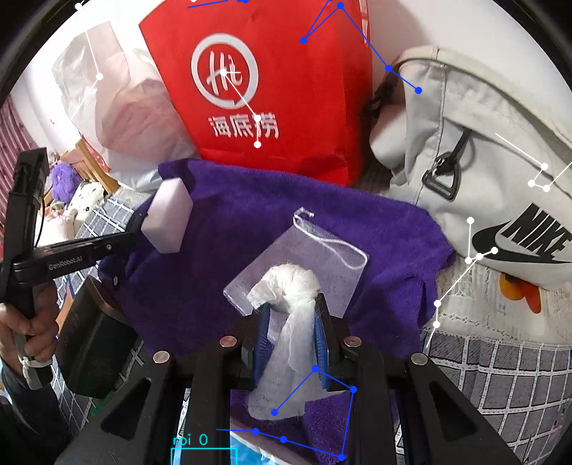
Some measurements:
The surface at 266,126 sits 0.194 metres from the camera.
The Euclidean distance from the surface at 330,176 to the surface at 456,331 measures 0.192 metres.
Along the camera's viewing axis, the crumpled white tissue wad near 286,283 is 0.111 metres out.
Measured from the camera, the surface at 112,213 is 0.325 metres away.
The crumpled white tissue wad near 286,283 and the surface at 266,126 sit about 0.160 metres from each other.
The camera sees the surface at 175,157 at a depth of 0.291 metres.
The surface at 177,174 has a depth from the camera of 0.276 metres.
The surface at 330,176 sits 0.215 metres from the camera.
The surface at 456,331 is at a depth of 0.138 metres.
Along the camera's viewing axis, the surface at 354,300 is 0.168 metres out.
